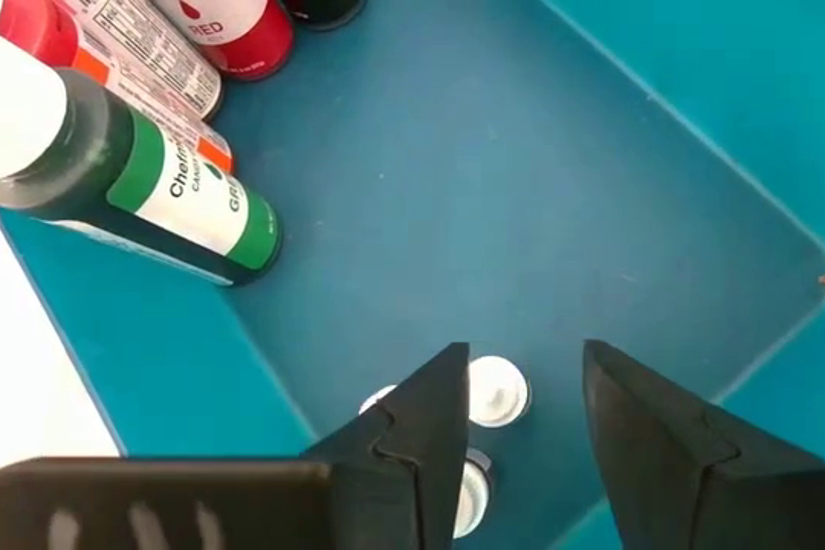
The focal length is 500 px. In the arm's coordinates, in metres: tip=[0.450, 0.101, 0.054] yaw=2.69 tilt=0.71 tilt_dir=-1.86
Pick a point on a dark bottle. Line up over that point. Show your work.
Dark bottle: at (95, 173)
Going straight down, the gripper lands at: (538, 393)
Gap right in the picture ≈ -0.093 m
Gap up in the picture ≈ 0.039 m
Picture right, in the arm's axes = (cos(yaw), sin(yaw)) = (cos(2.69), sin(2.69)) = (-0.900, 0.436)
Picture up, in the arm's axes = (-sin(yaw), cos(yaw)) = (-0.436, -0.900)
Move = gap right * picture right + gap up * picture up = -0.093 * (-0.900, 0.436) + 0.039 * (-0.436, -0.900) = (0.067, -0.076) m
Target = tip + move = (0.450, 0.101) + (0.067, -0.076) = (0.517, 0.025) m
Length of the move = sqrt(0.067^2 + (-0.076)^2) = 0.101 m
Lined up before moving (within 0.02 m)? 0.101 >= 0.02, so no
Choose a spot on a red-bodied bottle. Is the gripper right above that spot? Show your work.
Red-bodied bottle: at (242, 32)
Going straight down, the gripper lands at: (538, 393)
Gap right in the picture ≈ -0.100 m
Gap up in the picture ≈ 0.123 m
Picture right, in the arm's axes = (cos(yaw), sin(yaw)) = (cos(2.69), sin(2.69)) = (-0.900, 0.436)
Picture up, in the arm's axes = (-sin(yaw), cos(yaw)) = (-0.436, -0.900)
Move = gap right * picture right + gap up * picture up = -0.100 * (-0.900, 0.436) + 0.123 * (-0.436, -0.900) = (0.036, -0.154) m
Target = tip + move = (0.450, 0.101) + (0.036, -0.154) = (0.486, -0.053) m
Length of the move = sqrt(0.036^2 + (-0.154)^2) = 0.158 m
Lined up (within 0.02 m)? 0.158 >= 0.02, so no
